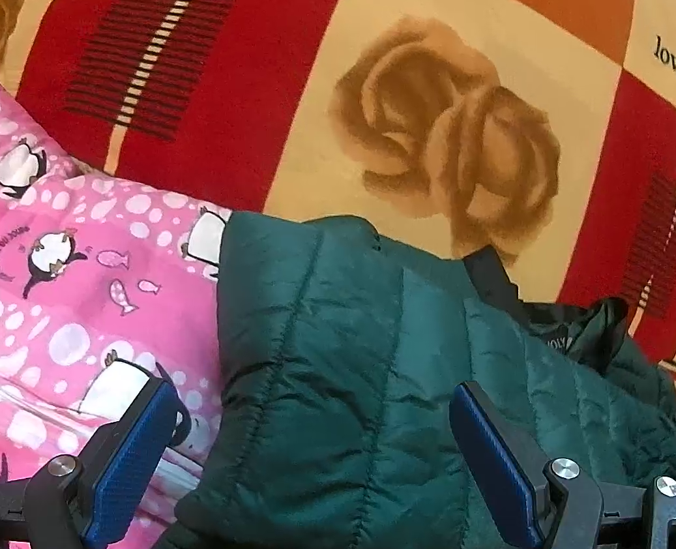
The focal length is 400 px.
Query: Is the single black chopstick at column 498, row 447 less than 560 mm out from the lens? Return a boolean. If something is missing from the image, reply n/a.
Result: n/a
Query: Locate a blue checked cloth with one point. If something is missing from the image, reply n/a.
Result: n/a
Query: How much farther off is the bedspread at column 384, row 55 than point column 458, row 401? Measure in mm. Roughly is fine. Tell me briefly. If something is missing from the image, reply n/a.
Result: Around 168 mm deeper.
